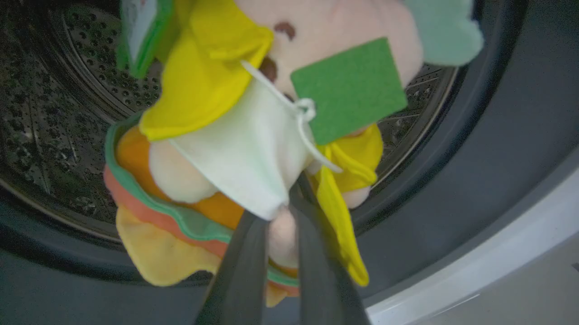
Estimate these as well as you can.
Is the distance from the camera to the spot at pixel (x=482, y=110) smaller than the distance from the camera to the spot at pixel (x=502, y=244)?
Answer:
Yep.
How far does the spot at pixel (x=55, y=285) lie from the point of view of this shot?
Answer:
12.6 centimetres.
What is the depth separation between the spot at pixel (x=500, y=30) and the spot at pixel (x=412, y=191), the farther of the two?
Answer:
8.1 centimetres.
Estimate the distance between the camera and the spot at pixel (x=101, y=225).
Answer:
17.6 centimetres.
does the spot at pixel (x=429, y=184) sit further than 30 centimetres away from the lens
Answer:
Nope.
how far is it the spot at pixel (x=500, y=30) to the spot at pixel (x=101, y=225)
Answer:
30.2 centimetres.
